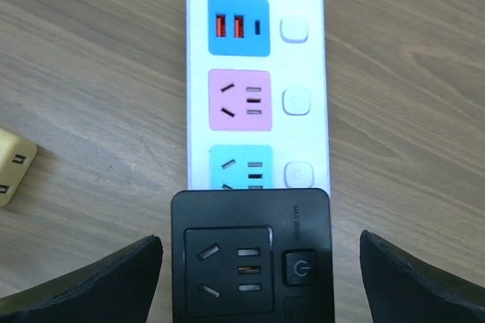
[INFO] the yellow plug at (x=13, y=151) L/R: left
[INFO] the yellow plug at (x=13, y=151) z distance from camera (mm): 174
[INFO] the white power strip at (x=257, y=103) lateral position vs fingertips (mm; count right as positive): -2
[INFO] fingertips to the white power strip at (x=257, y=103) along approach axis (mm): 78
